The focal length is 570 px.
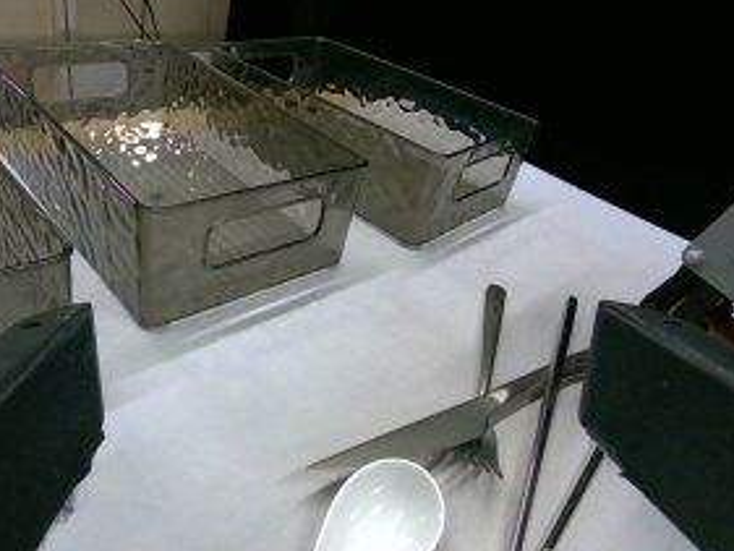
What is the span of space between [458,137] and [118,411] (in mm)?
406

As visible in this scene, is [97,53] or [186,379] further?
[97,53]

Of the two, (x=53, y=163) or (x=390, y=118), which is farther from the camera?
(x=390, y=118)

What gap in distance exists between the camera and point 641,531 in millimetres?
274

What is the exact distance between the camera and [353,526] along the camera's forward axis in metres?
0.23

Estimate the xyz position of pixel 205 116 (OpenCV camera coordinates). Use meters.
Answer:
(-0.138, -0.135, 0.470)

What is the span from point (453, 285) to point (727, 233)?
0.19 metres

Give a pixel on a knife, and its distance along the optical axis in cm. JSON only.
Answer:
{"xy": [424, 432], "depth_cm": 28.7}

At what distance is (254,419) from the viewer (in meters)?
0.27

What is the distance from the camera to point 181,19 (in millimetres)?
1109

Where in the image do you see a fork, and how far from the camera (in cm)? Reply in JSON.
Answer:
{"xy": [492, 338], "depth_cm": 36.3}

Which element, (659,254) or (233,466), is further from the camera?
(659,254)

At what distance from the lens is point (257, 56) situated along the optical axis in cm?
56.0

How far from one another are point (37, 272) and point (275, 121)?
0.24 metres

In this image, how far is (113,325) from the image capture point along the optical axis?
0.29 metres

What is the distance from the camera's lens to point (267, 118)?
414 millimetres

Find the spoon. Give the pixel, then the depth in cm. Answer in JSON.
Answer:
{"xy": [377, 528], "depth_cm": 23.8}

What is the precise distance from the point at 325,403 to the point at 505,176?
289mm

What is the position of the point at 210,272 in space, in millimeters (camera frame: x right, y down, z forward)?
(-86, -2, 304)

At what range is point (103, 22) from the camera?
1.00 m
